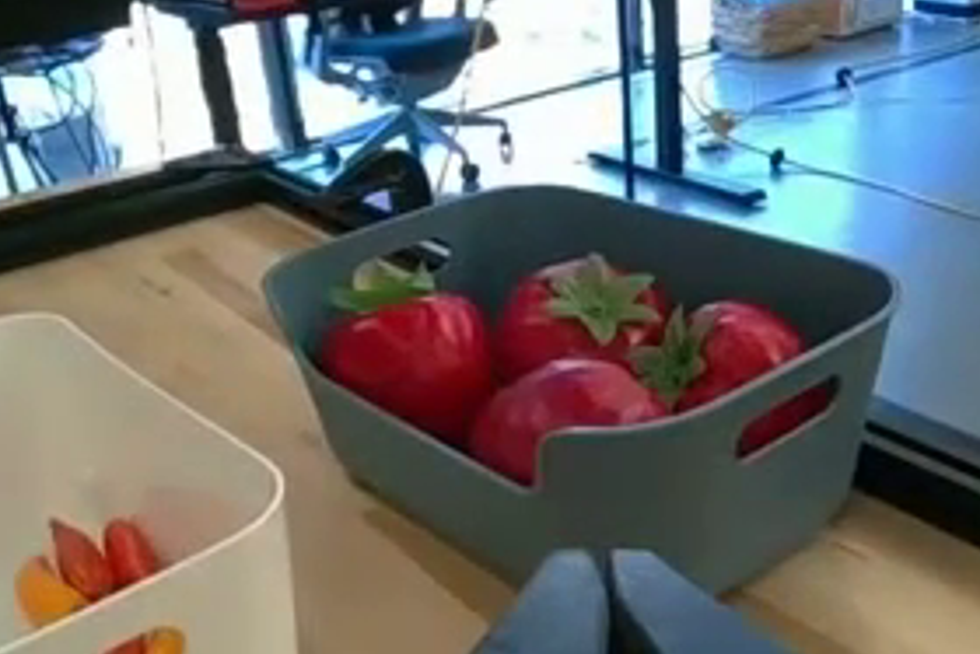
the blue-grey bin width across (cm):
20.9
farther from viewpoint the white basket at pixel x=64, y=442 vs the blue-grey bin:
white basket
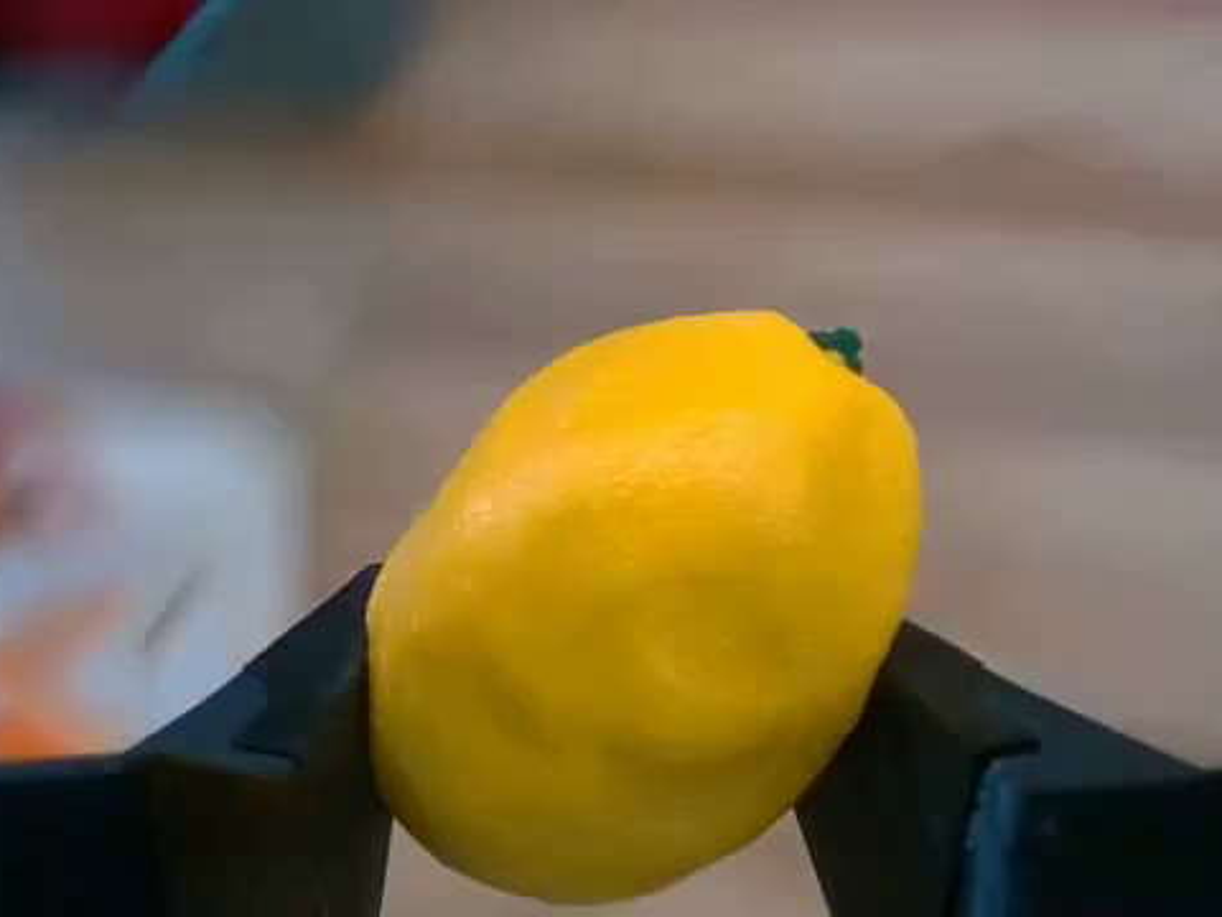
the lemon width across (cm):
5.8
